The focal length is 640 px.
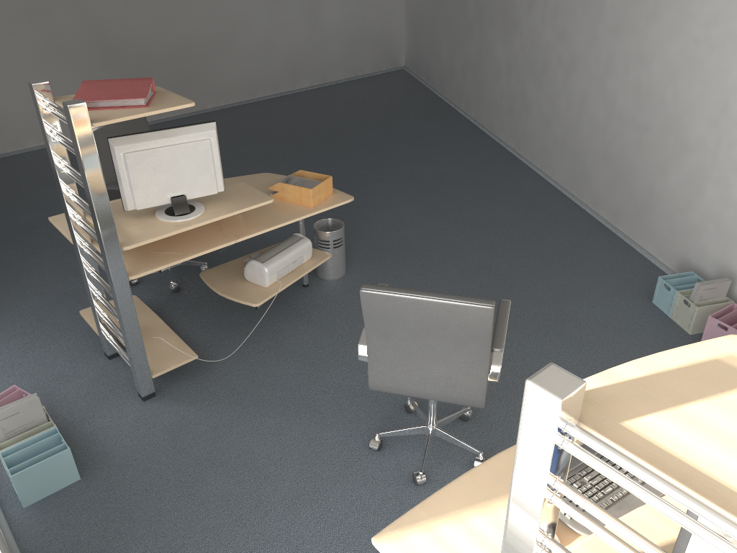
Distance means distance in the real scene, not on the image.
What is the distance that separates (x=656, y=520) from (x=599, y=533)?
0.64 m

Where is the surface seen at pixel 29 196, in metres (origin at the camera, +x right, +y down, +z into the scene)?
(-3.04, -0.71, 5.71)

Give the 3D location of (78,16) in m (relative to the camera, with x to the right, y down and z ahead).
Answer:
(-3.00, -2.68, 6.59)

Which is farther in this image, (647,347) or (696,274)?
(696,274)

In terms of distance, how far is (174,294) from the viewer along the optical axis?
14.0ft

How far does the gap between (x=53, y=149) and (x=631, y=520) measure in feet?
9.37

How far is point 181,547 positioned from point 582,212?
13.2 feet

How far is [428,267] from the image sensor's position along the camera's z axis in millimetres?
4527

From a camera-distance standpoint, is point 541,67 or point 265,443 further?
point 541,67

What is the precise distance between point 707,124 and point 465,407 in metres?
2.35

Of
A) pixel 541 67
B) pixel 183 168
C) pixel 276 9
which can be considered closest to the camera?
pixel 183 168

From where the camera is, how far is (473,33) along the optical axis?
23.3 feet

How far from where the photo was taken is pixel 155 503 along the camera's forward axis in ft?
9.15

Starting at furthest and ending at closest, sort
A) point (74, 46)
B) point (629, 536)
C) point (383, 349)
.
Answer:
point (74, 46), point (383, 349), point (629, 536)

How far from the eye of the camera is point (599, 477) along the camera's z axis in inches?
75.4

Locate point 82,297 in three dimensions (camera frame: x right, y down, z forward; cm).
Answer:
(-190, 14, 424)

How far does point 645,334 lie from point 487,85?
13.0ft

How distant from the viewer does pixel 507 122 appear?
6.59m

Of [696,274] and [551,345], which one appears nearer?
[551,345]

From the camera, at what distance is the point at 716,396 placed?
1164 mm

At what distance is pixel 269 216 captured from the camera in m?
3.58

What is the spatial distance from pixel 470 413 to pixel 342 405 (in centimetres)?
65

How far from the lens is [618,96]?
186 inches
